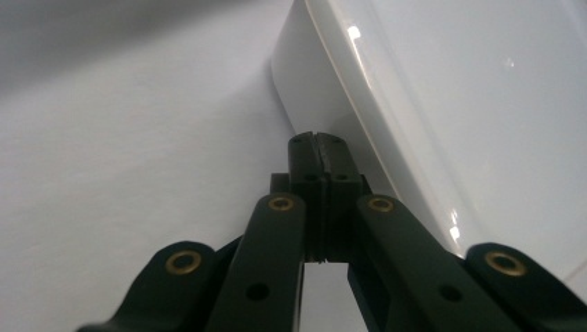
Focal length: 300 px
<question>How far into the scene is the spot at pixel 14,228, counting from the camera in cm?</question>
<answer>about 9.5 centimeters</answer>
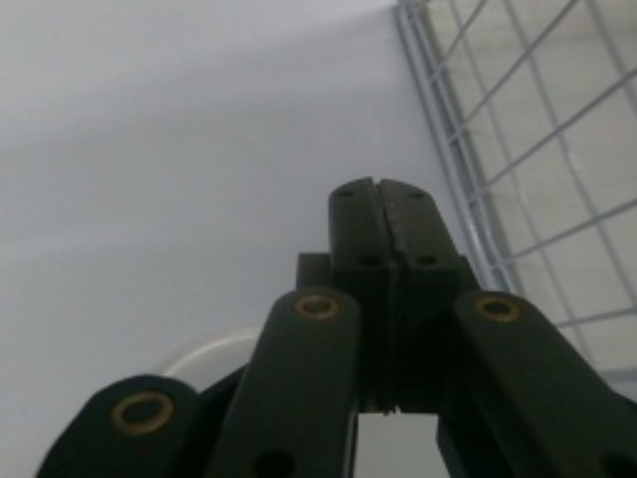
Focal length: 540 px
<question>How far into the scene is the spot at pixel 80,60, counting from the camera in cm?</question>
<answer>about 18.6 centimeters</answer>
